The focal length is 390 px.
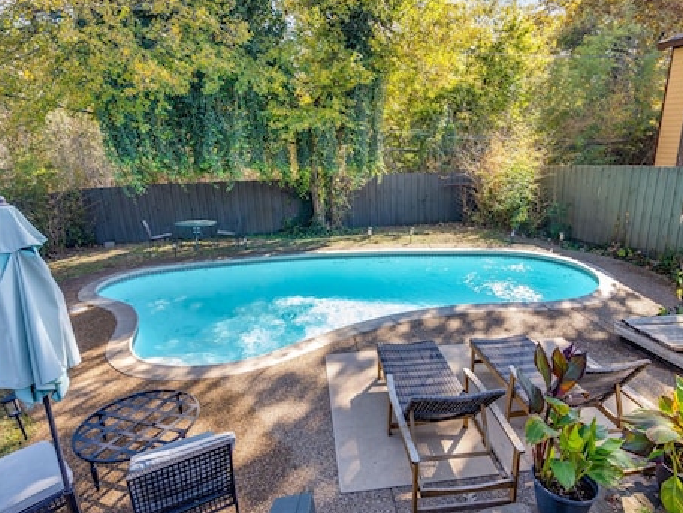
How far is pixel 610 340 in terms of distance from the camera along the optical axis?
15.1ft

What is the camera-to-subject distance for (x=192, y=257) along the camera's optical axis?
962 centimetres

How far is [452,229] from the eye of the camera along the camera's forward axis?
1193 cm

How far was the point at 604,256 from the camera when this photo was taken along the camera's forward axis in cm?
825

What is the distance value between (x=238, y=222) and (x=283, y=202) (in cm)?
149

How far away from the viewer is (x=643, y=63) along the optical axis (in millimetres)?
12307

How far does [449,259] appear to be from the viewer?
9278 mm

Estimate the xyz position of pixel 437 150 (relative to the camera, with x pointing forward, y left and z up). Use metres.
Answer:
(14.12, -3.50, 3.81)

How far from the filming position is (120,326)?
5724 mm

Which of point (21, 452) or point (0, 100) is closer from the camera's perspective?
point (21, 452)

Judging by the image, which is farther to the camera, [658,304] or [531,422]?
[658,304]

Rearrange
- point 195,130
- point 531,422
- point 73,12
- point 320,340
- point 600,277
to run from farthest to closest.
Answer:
point 195,130
point 73,12
point 600,277
point 320,340
point 531,422

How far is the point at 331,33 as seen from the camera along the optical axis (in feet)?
31.6

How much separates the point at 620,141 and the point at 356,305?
1093 cm

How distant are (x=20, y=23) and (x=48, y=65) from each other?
3.23 feet

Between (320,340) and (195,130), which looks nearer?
(320,340)

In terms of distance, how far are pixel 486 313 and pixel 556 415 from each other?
350 cm

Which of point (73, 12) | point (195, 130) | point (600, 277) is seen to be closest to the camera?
point (600, 277)

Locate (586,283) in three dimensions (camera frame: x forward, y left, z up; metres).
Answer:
(7.10, -4.62, -0.51)

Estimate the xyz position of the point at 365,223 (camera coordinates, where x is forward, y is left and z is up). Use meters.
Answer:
(13.02, -0.84, 1.07)

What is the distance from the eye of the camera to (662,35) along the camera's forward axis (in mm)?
14240

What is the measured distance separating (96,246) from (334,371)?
10.0m

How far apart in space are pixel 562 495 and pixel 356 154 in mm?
9989
